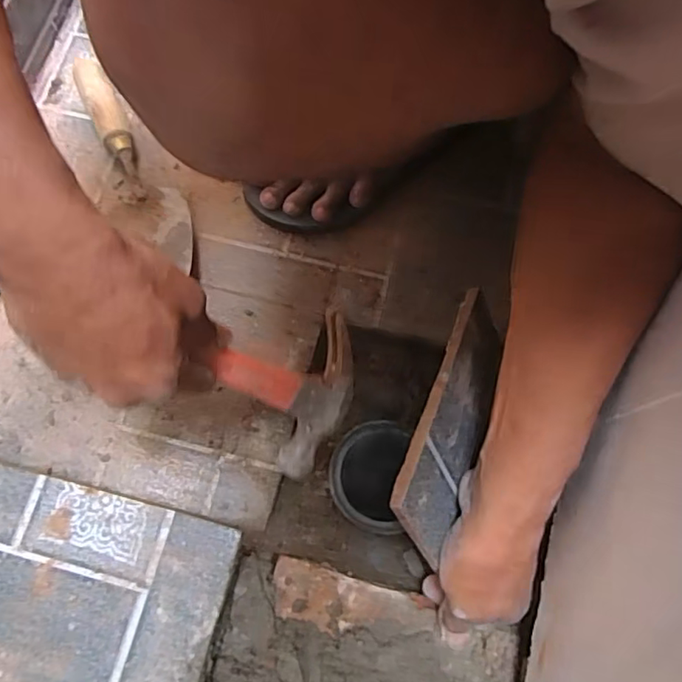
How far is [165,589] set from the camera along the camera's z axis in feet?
1.33

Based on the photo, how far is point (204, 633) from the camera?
39.7cm

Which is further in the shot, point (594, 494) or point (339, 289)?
point (339, 289)

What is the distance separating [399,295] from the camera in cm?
55.4

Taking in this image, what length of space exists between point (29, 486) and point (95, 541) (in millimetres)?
66

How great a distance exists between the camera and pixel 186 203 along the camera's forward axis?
1.871 ft

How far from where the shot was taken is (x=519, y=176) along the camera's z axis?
0.58 m

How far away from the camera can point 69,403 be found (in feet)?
1.72

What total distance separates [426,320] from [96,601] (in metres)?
0.36

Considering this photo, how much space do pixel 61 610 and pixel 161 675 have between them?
8.4 centimetres

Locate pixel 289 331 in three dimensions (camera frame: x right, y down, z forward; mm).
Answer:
(-49, -10, 547)

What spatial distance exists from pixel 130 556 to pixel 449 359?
27.0cm

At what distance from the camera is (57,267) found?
28.7cm

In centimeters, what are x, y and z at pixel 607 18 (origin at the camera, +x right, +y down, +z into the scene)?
(11.7, -14.1, 25.0)

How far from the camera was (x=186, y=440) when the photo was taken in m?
0.52

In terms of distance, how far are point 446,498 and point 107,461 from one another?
30.7 cm

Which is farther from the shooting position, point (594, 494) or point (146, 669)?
point (146, 669)

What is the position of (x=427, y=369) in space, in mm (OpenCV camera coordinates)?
(81, 26, 532)

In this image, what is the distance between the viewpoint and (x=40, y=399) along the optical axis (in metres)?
0.53

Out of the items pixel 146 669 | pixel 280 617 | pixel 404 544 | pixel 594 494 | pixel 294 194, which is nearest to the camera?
pixel 594 494

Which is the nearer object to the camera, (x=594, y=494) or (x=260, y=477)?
(x=594, y=494)

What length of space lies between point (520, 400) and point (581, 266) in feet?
0.28

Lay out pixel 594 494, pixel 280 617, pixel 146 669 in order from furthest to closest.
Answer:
1. pixel 280 617
2. pixel 146 669
3. pixel 594 494
